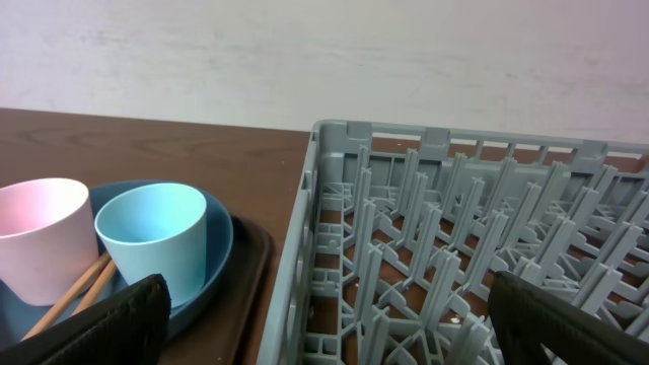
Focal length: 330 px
Question: Would a hand coming straight in from the left edge of the frame pass the pink cup near <48, 238>'s horizontal position before reaching the light blue cup near <149, 222>'s?
(a) yes
(b) no
Answer: (a)

Question: Sharing only one half of the picture, right or left, which half would mostly leave out the light blue cup near <149, 222>?
(a) left
(b) right
Answer: (b)

Question: Which vertical line of a 3x3 composition grid lies farther from the pink cup near <48, 238>: right or left?
(a) left
(b) right
Answer: (b)

